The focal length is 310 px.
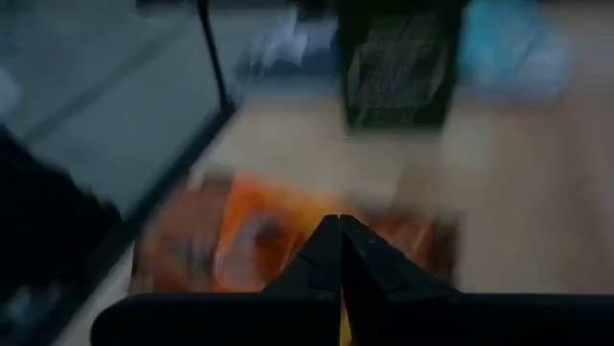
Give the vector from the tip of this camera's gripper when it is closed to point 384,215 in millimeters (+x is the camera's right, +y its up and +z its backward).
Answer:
(25, -1, -38)

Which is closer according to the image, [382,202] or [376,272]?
[376,272]

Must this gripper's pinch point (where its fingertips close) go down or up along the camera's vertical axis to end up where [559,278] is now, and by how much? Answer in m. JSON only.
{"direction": "down", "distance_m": 0.022}

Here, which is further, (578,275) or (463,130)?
(463,130)

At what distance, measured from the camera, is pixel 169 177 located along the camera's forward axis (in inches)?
7.82

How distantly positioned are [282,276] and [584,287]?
12.3 centimetres

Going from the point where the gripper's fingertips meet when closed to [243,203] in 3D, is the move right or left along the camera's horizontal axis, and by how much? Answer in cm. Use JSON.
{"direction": "left", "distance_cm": 4.1}

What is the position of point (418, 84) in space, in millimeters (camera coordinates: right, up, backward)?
(57, 46, -161)

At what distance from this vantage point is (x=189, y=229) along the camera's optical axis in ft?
0.44

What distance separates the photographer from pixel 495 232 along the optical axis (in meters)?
0.14

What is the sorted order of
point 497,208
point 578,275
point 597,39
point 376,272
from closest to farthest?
point 376,272
point 578,275
point 497,208
point 597,39

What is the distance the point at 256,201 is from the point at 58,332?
10.4 cm

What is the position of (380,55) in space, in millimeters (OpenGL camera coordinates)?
(35, 58, -153)

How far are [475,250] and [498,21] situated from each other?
0.20 meters

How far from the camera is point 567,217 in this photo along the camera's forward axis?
0.14 metres

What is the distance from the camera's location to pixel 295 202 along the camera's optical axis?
0.493 ft

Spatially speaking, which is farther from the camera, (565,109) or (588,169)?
(565,109)

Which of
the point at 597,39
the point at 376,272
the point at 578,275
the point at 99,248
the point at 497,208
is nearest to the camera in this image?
the point at 376,272

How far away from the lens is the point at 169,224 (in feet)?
0.44

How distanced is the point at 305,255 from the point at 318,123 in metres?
0.15

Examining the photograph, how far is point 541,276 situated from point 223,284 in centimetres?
12.4

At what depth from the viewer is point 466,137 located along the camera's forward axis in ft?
0.59

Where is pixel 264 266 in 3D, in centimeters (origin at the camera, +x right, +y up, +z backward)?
(-1.8, -3.7, -12.6)

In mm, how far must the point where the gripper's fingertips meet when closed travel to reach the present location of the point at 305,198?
47

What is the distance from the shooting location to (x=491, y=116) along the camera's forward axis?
0.618ft

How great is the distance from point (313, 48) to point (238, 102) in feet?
0.28

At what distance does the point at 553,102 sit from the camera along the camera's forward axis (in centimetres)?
18.8
